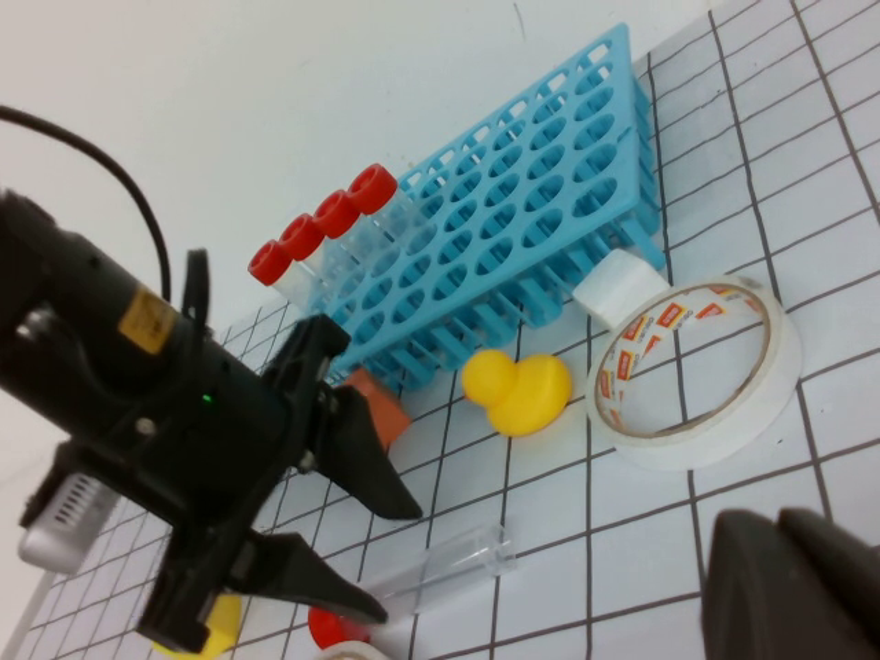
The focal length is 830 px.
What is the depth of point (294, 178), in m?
0.710
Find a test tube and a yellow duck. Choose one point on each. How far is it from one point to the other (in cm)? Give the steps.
Test tube: at (374, 193), depth ≈ 51.7 cm
Yellow duck: at (524, 395), depth ≈ 40.6 cm
Difference across the image ≈ 14.4 cm
Depth difference = 51.7 − 40.6 = 11.1 cm
Distance = √(difference across the image² + depth difference²) = √(14.4² + 11.1²) = 18.2 cm
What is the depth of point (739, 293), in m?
0.366
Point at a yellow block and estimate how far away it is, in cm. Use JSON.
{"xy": [224, 619], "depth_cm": 47.6}
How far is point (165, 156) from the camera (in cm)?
71.2
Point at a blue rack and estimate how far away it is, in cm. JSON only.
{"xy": [542, 189], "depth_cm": 46.6}
